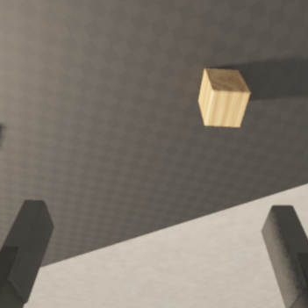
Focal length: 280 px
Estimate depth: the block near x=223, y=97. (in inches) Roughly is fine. 8 inches, roughly.
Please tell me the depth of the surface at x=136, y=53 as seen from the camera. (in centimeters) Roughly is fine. Estimated at 22 centimeters.
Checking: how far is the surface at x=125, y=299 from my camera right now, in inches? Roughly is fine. 80 inches.
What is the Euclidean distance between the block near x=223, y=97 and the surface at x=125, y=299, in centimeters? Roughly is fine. 215 centimeters or so.
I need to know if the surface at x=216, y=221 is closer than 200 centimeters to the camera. yes
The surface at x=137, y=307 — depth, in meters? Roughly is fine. It's 2.13 meters away.
